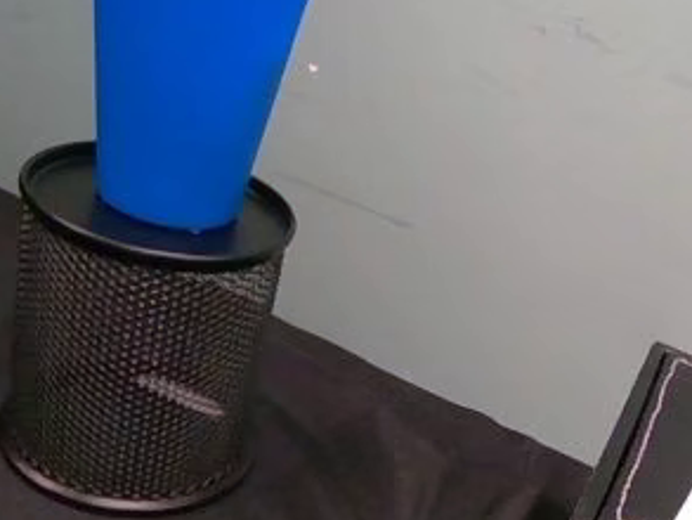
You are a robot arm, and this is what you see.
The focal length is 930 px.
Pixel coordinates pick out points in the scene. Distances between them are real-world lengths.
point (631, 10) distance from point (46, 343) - 0.467 m
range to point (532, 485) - 0.376 m
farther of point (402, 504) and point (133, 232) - point (402, 504)
